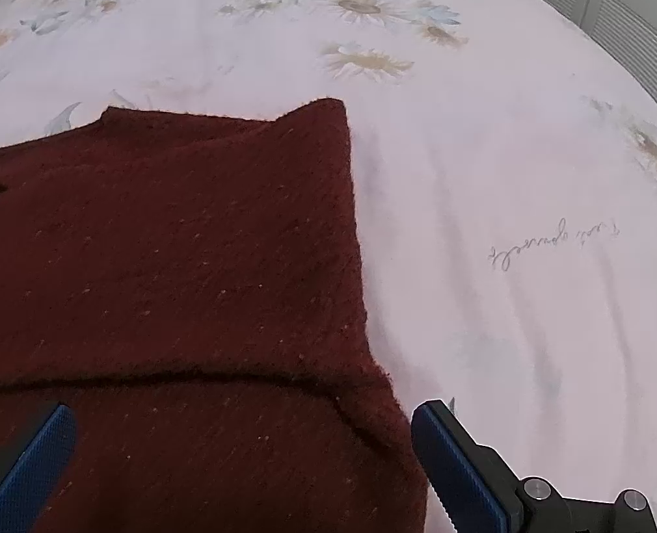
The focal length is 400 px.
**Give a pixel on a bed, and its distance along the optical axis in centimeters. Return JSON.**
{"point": [482, 154], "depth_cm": 27}

